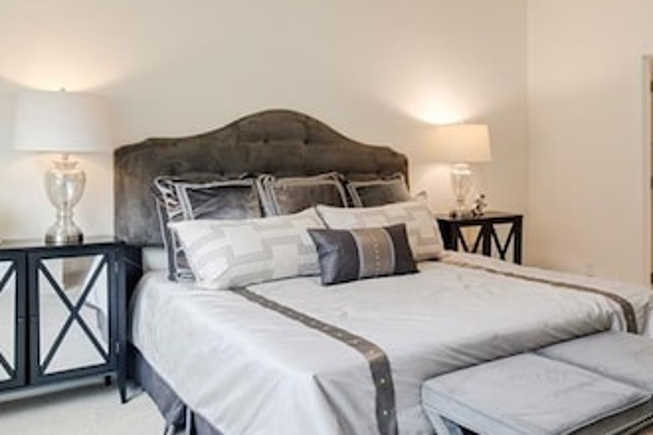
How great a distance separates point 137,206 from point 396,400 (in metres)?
2.04

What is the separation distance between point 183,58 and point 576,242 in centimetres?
319

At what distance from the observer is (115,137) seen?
3515 millimetres

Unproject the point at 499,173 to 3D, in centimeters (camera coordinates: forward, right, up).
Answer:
(502, 141, 36)

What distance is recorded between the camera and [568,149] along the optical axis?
4826 millimetres

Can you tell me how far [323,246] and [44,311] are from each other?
126cm

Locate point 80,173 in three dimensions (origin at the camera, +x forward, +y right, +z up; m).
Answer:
(3.19, -1.14, 0.22)

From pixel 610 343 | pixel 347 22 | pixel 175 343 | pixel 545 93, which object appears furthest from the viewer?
pixel 545 93

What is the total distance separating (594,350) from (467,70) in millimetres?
3085

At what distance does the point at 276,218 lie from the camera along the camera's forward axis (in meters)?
3.20

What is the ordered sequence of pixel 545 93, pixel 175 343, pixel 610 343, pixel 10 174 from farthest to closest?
pixel 545 93 → pixel 10 174 → pixel 175 343 → pixel 610 343

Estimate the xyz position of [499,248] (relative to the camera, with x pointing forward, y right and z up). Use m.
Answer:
(4.69, 1.31, -0.23)

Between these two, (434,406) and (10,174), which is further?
(10,174)

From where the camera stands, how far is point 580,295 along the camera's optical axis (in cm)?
253

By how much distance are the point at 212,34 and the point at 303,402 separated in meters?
2.56

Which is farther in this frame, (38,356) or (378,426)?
(38,356)

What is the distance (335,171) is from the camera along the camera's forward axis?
406cm

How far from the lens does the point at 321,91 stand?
412 cm

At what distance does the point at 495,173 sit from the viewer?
5.00 meters

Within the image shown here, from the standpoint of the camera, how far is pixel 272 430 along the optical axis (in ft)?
6.15

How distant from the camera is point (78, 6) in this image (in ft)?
11.1

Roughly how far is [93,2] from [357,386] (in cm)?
256

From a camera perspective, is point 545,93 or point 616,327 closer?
point 616,327
